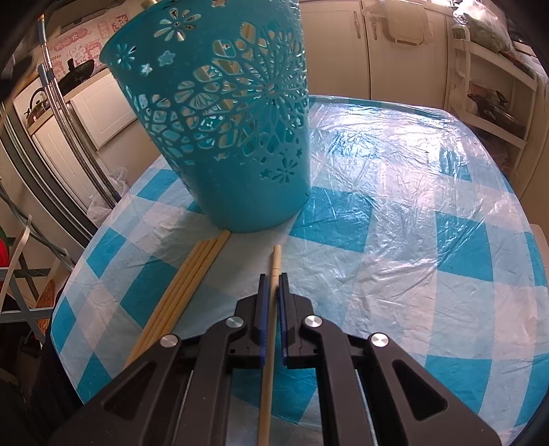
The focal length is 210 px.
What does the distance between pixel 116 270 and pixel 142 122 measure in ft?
0.491

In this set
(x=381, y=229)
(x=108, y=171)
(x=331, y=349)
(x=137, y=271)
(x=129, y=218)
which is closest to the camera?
(x=331, y=349)

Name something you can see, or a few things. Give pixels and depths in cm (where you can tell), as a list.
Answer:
- basket [233, 137]: 9.6 cm
- fridge [58, 144]

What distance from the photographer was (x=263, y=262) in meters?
0.143

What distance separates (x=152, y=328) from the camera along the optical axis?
0.119m

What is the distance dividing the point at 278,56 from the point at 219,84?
3.2 cm

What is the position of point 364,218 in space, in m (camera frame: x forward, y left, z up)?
(0.148, -0.067, 0.009)

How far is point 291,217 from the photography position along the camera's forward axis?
0.164 meters

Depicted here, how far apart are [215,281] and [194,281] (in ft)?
0.053

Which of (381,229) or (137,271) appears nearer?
(381,229)

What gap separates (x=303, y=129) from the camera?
0.396ft

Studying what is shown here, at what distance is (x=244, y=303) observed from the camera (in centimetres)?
9.7

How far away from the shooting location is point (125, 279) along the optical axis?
0.515 ft

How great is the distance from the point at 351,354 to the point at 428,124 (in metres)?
0.314

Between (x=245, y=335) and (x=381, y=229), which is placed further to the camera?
(x=381, y=229)

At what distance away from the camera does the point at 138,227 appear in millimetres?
198

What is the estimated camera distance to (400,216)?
14.1 cm

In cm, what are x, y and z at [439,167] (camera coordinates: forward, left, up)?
(16.3, -17.2, 6.5)
